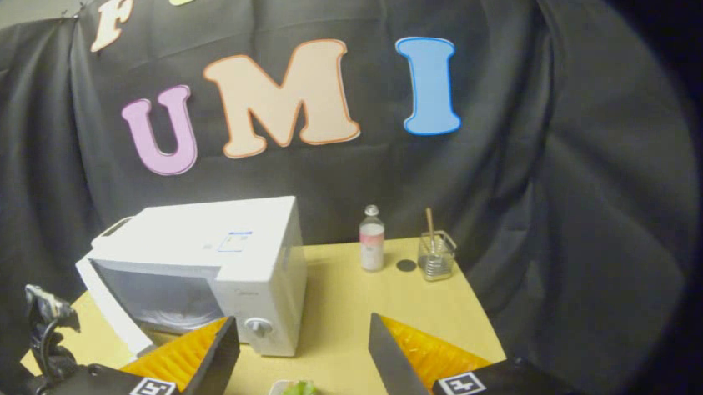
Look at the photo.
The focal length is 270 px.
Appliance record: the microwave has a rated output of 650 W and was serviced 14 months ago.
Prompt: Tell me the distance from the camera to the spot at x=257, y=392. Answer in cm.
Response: 32.6

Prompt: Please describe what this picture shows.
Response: The picture shows a two-fingered gripper with orange pads in front of a table holding a white microwave, a bottle and a clear container, with colourful letters on a black curtain behind.

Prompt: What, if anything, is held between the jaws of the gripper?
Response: The gripper's jaws are open and are not holding anything.

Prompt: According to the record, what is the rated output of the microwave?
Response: The rated output of the microwave is 650 W.

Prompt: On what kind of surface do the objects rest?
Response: The objects rest on a light yellowish tabletop.

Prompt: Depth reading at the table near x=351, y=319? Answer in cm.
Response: 51.6

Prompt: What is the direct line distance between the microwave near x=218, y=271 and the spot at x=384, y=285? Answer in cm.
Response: 41.1

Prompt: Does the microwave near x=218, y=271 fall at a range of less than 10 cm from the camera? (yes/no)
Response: No.

